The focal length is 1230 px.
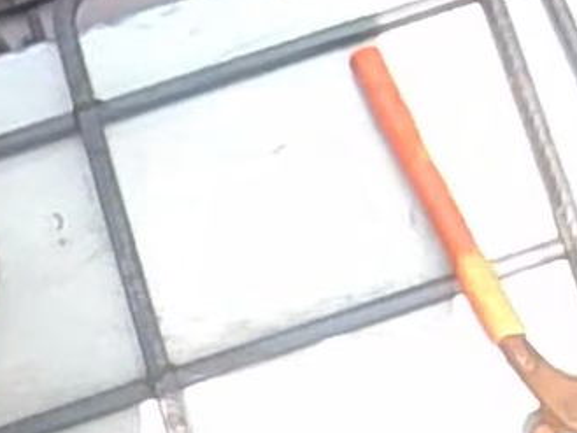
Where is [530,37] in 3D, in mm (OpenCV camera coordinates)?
(119, -88, 605)

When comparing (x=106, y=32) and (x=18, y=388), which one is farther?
(x=106, y=32)

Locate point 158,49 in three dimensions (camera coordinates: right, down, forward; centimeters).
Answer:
(-6.2, -8.1, 61.6)

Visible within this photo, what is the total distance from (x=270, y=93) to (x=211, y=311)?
0.11m

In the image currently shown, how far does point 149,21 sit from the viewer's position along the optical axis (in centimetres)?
61.5

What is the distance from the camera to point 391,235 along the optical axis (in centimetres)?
55.9

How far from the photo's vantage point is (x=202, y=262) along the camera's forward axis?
0.57 m

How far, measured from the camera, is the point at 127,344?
0.56 m

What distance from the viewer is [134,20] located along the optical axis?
24.25 inches

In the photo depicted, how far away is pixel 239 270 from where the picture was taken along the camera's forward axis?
1.856ft

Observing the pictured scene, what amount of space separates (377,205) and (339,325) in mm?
60

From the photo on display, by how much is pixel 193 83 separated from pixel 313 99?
0.06 meters

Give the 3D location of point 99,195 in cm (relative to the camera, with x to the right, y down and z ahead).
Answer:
(-8.6, -0.9, 57.6)

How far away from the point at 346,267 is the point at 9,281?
15.5 centimetres

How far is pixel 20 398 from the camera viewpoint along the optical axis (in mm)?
555

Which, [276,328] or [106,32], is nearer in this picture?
[276,328]

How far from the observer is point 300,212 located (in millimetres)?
573

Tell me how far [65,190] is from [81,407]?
0.343 ft

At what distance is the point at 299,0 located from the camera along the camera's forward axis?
61.3cm

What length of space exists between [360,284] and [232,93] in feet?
0.38
